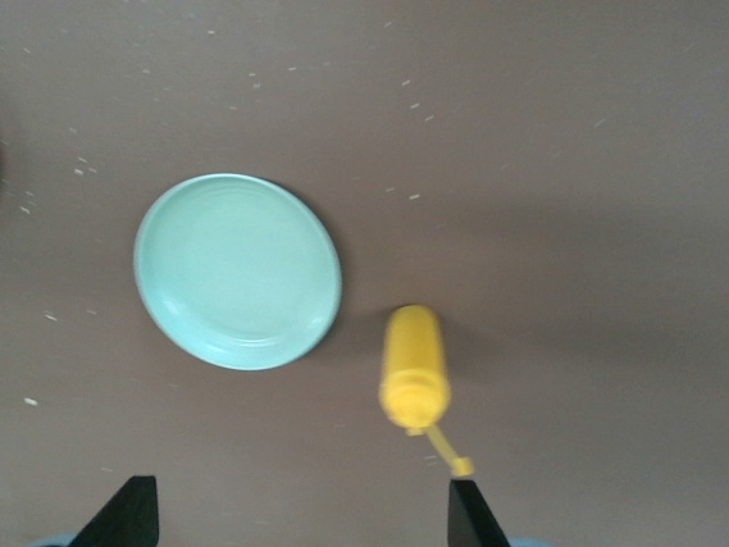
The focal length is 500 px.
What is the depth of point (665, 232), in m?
0.43
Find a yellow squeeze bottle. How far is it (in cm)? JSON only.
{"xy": [413, 393], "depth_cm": 36.1}
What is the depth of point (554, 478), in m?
0.55
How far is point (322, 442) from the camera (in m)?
0.57
